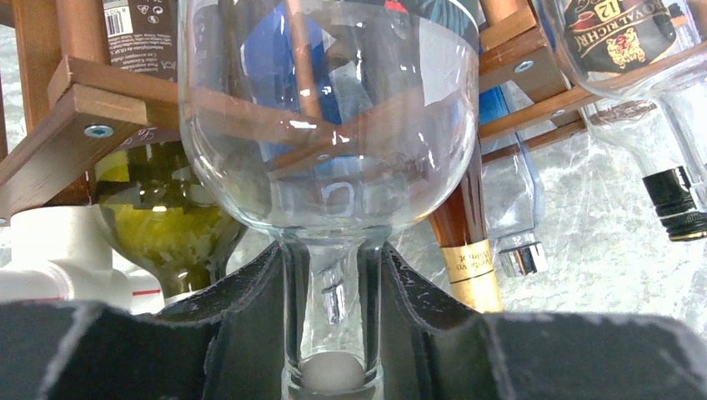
Going straight from the wine rack seen at x=84, y=109 to the green bottle seen at x=167, y=217 covers 2.7 inches.
In camera coordinates, the wine rack seen at x=84, y=109 has a depth of 4.0 inches.
The distance from the camera to the green bottle seen at x=167, y=217 is 6.4 inches.
Looking through the camera, the surface at x=438, y=221 is about 8.8 inches away.
